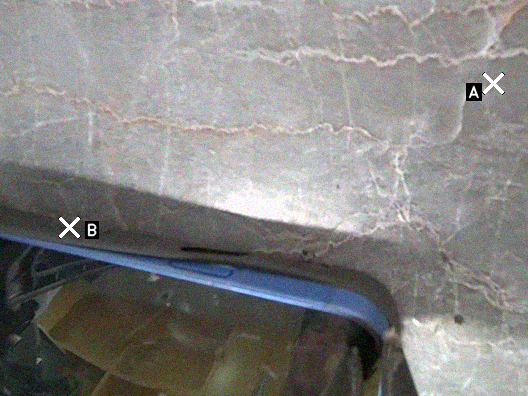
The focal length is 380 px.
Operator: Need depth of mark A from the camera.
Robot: It's 2.9 inches away.
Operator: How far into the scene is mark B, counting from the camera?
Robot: It's 5.5 inches away.
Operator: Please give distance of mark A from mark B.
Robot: Approximately 5.1 inches.
